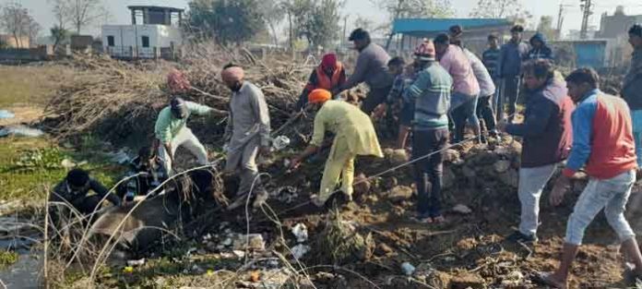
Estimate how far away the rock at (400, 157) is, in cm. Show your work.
Opposite edges: (390, 156), (409, 156)
Physical size ≈ 22.7 cm
Size in pixels = 409 - 390 = 19 px
Focal length ≈ 480 px
Depth = focal length * physical size / size in pixels = 480 * 22.7 / 19 = 573.5 cm
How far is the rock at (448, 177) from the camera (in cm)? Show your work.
Opposite edges: (448, 167), (448, 187)
Physical size ≈ 23.2 cm
Size in pixels = 187 - 167 = 20 px
Depth = focal length * physical size / size in pixels = 480 * 23.2 / 20 = 556.8 cm
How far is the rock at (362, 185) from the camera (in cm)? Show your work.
Opposite edges: (362, 172), (362, 194)
Physical size ≈ 24.0 cm
Size in pixels = 194 - 172 = 22 px
Depth = focal length * physical size / size in pixels = 480 * 24.0 / 22 = 523.6 cm
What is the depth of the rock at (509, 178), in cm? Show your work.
Opposite edges: (497, 173), (518, 173)
Physical size ≈ 22.4 cm
Size in pixels = 518 - 497 = 21 px
Depth = focal length * physical size / size in pixels = 480 * 22.4 / 21 = 512.0 cm
